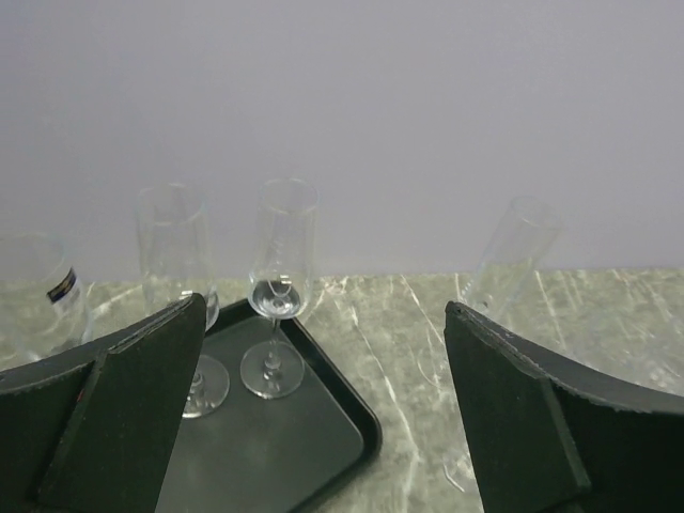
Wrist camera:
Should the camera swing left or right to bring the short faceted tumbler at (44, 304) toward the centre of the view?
left
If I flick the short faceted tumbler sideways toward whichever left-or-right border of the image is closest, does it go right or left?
left
